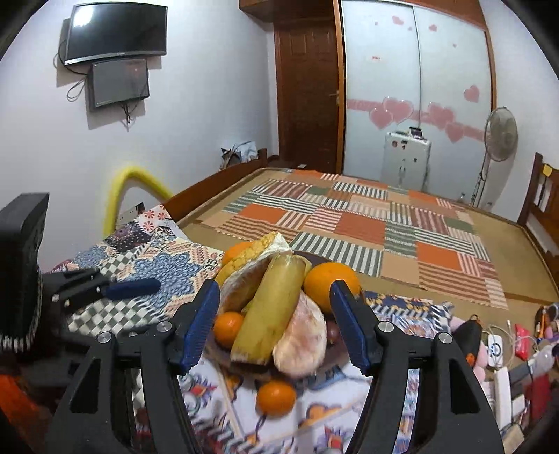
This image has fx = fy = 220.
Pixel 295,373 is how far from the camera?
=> roughly 14.6 cm
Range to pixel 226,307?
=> roughly 20.9 cm
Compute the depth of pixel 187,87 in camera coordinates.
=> roughly 130.1 cm
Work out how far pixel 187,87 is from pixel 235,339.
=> roughly 176.3 cm
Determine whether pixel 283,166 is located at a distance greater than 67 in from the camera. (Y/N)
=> Y
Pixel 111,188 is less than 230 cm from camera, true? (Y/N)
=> Y
